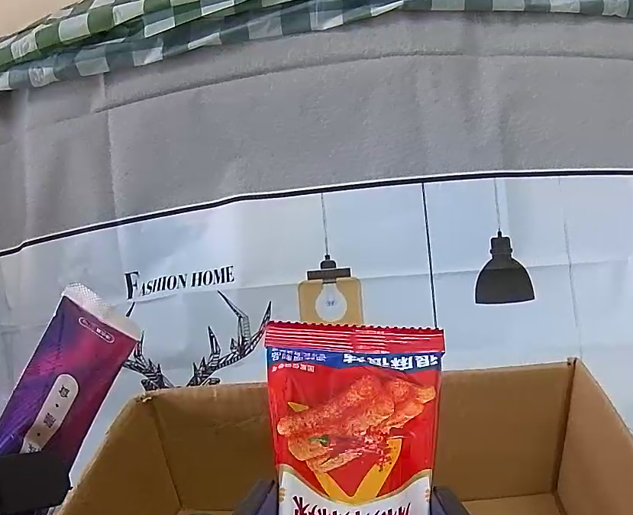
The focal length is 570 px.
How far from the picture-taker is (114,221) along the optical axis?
58.8cm

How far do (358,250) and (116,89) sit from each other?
0.316 meters

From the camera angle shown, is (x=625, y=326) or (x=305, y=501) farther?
(x=625, y=326)

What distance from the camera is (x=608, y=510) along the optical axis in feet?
0.816

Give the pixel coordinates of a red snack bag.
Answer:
(355, 462)

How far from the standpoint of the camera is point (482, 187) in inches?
21.22

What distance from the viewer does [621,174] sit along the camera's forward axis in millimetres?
518

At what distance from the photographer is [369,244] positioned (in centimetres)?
55.6

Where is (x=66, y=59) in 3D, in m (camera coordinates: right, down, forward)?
(-0.270, -0.225, 0.556)

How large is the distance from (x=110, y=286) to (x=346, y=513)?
0.524 m

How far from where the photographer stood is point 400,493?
122mm

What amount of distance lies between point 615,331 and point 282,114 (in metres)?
0.391

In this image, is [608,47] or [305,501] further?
[608,47]

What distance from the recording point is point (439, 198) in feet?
1.789

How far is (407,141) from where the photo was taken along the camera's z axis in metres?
0.550

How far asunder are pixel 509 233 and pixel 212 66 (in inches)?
13.53

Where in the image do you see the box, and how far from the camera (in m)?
(612, 462), 0.251 m

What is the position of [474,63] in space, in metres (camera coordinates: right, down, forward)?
(0.154, -0.202, 0.541)

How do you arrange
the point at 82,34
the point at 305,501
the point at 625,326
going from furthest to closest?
1. the point at 82,34
2. the point at 625,326
3. the point at 305,501
